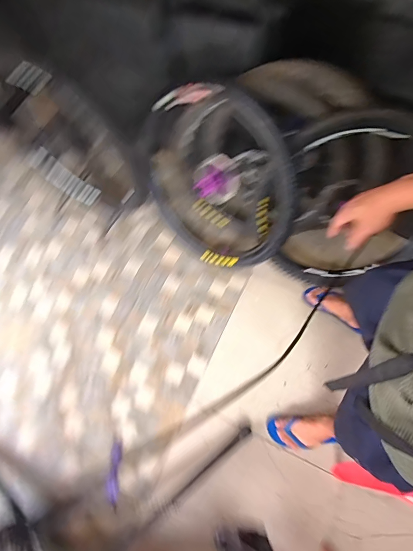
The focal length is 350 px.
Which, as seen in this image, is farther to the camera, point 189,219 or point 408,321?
point 189,219

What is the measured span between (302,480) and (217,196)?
107.3cm

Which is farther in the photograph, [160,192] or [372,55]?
[160,192]

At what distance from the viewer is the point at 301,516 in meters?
1.125

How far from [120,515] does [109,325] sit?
2.273ft

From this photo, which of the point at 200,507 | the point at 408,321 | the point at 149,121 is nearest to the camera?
the point at 408,321

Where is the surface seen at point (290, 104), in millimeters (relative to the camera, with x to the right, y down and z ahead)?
(276, -562, 1150)

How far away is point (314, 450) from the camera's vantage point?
1.209 meters

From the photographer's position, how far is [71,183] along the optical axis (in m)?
1.650

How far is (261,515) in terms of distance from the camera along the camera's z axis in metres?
1.148

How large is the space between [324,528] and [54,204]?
176.8cm

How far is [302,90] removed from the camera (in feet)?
3.650

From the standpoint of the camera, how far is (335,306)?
132.1 centimetres

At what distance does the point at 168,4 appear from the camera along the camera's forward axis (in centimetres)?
116.6

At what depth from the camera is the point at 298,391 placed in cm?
131.9

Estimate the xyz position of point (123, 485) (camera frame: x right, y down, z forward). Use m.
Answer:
(-0.284, 0.718, 1.169)

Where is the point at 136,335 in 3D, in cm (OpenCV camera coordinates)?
(-30.0, 25.5, 147.6)

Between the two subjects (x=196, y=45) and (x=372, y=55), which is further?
(x=196, y=45)

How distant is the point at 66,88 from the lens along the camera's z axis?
1110 mm

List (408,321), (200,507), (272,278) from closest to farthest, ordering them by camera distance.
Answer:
(408,321) → (200,507) → (272,278)

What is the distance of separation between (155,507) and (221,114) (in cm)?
139.2

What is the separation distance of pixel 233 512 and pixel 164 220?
1.175 m

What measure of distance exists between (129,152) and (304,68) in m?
0.647
